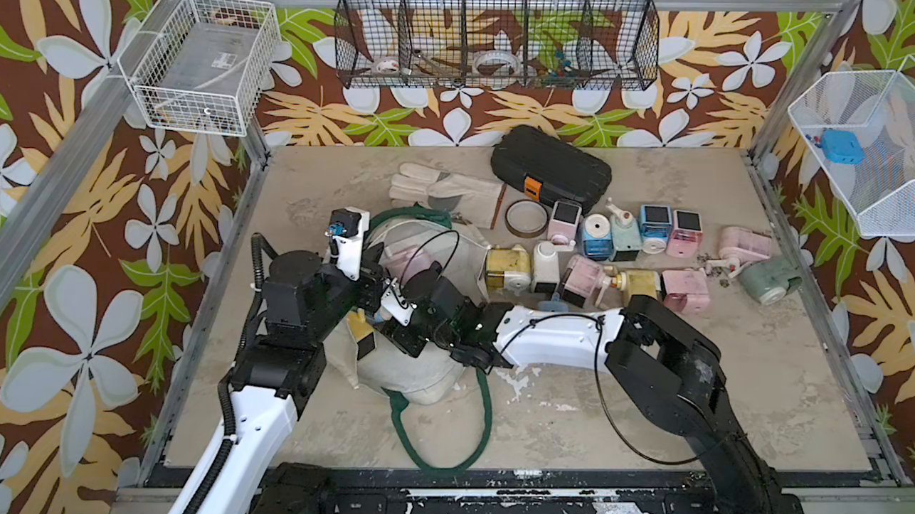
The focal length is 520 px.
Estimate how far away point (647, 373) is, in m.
0.52
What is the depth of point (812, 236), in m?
1.09
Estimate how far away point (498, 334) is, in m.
0.67
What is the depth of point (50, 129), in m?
0.66
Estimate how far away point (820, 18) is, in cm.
99.8
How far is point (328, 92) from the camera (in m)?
1.15
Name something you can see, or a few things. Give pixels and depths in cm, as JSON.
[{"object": "green sharpener in bag", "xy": [769, 279], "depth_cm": 96.1}, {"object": "green pencil sharpener", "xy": [626, 247], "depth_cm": 100.0}, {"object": "black hard case", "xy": [547, 167], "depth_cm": 112.9}, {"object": "white tape roll in basket", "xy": [491, 62], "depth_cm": 100.4}, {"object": "black wire basket", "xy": [483, 30], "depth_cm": 99.5}, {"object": "black base rail", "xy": [445, 508], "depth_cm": 77.4}]
